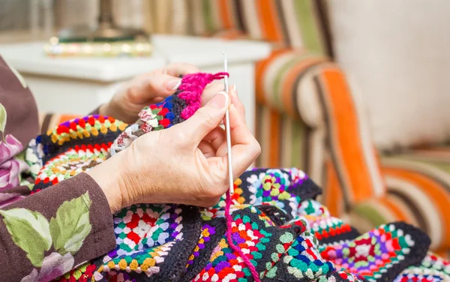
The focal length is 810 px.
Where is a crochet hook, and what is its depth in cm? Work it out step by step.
Position in the image: (229, 130)
Opposite edges: (224, 51), (232, 193)
Apparent span = sqrt((232 - 224)^2 + (193 - 51)^2) = 142 px
True span ≈ 13.5 cm
Distance = focal length * true span / apparent span = 810 * 13.5 / 142 = 77.0 cm
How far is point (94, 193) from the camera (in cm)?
75.1
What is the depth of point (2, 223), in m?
0.720
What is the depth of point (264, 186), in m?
0.874
